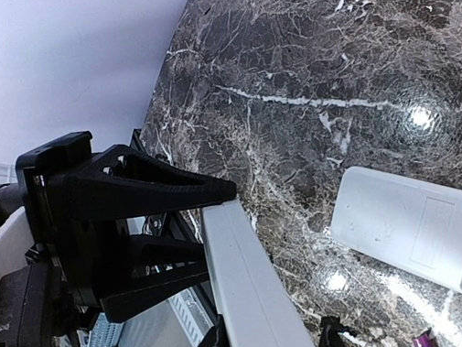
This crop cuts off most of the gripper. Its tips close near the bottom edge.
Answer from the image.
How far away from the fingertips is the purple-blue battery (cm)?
around 12.1cm
